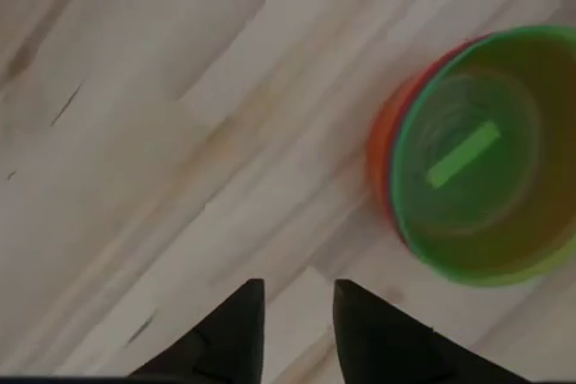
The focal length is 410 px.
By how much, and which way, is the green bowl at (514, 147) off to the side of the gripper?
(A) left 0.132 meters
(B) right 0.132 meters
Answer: (B) right 0.132 meters
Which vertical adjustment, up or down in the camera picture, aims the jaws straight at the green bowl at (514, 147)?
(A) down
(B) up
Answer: (B) up
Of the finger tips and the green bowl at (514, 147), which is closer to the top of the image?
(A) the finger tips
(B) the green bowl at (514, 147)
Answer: (B) the green bowl at (514, 147)
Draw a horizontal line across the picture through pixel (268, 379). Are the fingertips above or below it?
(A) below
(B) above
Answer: (B) above
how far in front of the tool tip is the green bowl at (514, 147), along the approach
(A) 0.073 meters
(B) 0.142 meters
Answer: (B) 0.142 meters
